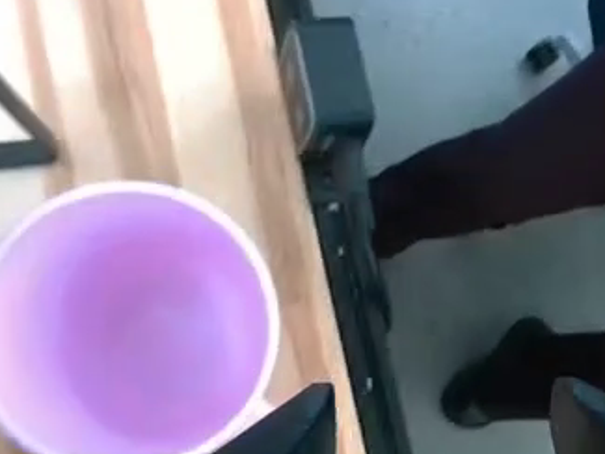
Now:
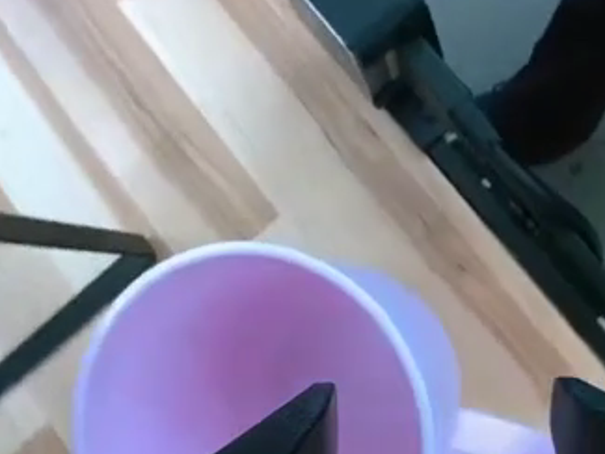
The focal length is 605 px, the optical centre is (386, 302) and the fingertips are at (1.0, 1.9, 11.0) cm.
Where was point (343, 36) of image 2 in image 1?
[316, 110]
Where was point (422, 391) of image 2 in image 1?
[264, 377]
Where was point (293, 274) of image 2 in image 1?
[214, 239]
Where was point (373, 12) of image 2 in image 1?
[343, 107]
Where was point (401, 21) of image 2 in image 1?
[354, 122]
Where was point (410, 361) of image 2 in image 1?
[271, 352]
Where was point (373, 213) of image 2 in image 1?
[253, 225]
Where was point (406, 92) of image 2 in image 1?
[323, 161]
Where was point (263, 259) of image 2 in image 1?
[201, 216]
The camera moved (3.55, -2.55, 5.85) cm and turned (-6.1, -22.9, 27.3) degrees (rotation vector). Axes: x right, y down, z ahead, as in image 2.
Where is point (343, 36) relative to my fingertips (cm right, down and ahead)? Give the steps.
Match in image 1: (316, 110)
Lens distortion: small
Without the rotation = (316, 110) rotated by (6.1, 22.9, -27.3) degrees = (453, 36)
Shift in x = 453 - 343 = 110 px
Pixels from centre = 453 - 386 = 67 px
Depth = (focal length * move right - pixels from centre * move ahead) / shift = (605 * 3.55 - 67 * 5.85) / 110 = (2147.75 - 391.95) / 110 = 1755.8 / 110 = 16.0 cm
Right of the camera = (x - centre x) * depth / focal length = (343 - 386) * 16.0 / 605 = -1.1 cm
Down from the camera = (y - centre y) * depth / focal length = (36 - 302) * 16.0 / 605 = -7.0 cm
Offset = (right, down, depth) - fingertips = (-1.1, -7.0, 16.0) - (1.0, 1.9, 11.0) = (-2.1, -8.9, 5.0) cm
If I closed now, would that point be between the fingertips? no
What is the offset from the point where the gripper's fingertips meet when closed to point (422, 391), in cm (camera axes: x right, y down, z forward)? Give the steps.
Match in image 1: (264, 377)
Lens distortion: small
Without the rotation = (264, 377) rotated by (6.1, 22.9, -27.3) degrees = (533, 304)
Shift in x = 533 - 422 = 111 px
Pixels from centre = 533 - 386 = 147 px
Depth = (focal length * move right - pixels from centre * move ahead) / shift = (605 * 3.55 - 147 * 5.85) / 111 = (2147.75 - 859.95) / 111 = 1287.8 / 111 = 11.6 cm
Right of the camera = (x - centre x) * depth / focal length = (422 - 386) * 11.6 / 605 = 0.7 cm
Down from the camera = (y - centre y) * depth / focal length = (391 - 302) * 11.6 / 605 = 1.7 cm
Offset = (right, down, depth) - fingertips = (0.7, 1.7, 11.6) - (1.0, 1.9, 11.0) = (-0.3, -0.2, 0.6) cm
If I closed now, would that point be between the fingertips? maybe
